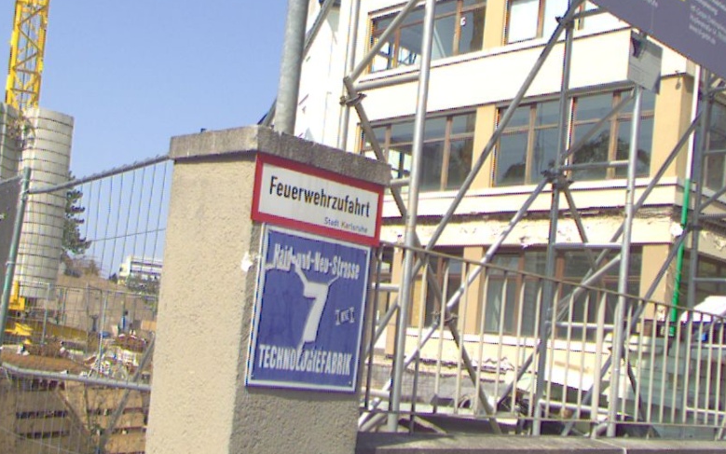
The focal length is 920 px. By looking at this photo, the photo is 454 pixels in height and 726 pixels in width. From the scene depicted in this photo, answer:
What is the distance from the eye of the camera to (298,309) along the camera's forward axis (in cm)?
298

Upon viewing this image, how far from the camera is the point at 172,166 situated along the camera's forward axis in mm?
3174

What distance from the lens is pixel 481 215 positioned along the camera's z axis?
93.1ft

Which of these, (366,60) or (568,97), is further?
(568,97)

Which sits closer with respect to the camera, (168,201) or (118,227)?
(168,201)

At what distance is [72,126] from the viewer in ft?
84.0

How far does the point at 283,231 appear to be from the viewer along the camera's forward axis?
9.65ft

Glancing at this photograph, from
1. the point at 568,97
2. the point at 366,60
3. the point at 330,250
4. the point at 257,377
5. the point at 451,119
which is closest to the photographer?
the point at 257,377

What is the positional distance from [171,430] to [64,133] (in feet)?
49.6

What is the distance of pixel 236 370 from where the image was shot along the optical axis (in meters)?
2.83

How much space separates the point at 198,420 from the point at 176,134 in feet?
37.5

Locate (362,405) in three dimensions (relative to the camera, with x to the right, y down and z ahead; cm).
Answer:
(-1, 60, 318)

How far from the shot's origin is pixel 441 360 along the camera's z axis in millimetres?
3848

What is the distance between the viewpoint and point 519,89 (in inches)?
255

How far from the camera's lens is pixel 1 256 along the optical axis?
4.76 m

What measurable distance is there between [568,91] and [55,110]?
2134 cm

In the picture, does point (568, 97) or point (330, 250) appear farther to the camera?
point (568, 97)

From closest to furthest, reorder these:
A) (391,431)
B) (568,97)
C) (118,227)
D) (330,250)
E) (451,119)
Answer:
(330,250)
(118,227)
(391,431)
(568,97)
(451,119)

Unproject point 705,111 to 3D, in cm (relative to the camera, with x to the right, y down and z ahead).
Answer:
(274, -88, 780)

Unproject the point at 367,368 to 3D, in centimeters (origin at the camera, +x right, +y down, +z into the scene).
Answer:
(1, 48, 323)

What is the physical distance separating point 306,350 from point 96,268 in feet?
191

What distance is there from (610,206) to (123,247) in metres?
22.8

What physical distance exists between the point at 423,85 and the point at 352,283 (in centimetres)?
159
